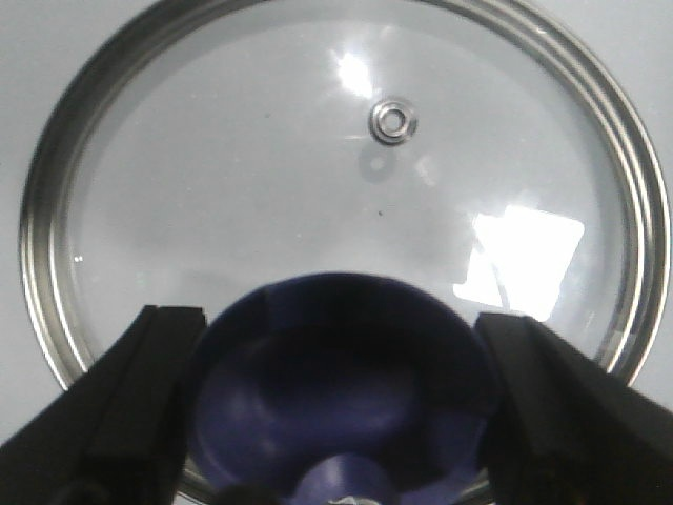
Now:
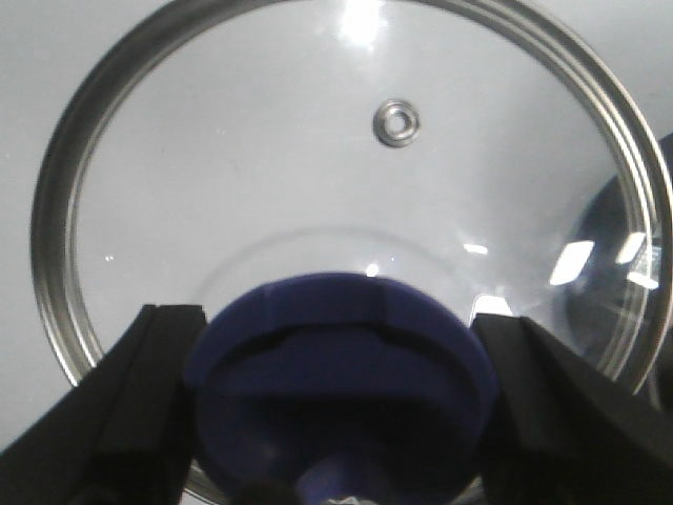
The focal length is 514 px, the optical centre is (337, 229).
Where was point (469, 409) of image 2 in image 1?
on the gripper
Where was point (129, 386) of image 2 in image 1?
on the gripper
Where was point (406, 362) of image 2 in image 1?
moved
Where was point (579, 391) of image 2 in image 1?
on the gripper
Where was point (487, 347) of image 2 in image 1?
on the gripper
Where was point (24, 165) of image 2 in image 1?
out of view
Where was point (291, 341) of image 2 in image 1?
moved
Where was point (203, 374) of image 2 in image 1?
on the gripper
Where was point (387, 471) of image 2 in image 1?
on the gripper
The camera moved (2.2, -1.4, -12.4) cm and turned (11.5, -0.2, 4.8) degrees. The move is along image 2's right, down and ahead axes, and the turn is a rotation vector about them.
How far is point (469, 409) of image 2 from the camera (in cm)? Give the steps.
Same point in image 1: it moves with the camera, so can't triangulate
Depth ~ 8.7 cm
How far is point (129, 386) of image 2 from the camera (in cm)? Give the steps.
Same point in image 1: it moves with the camera, so can't triangulate
Depth ~ 8.1 cm
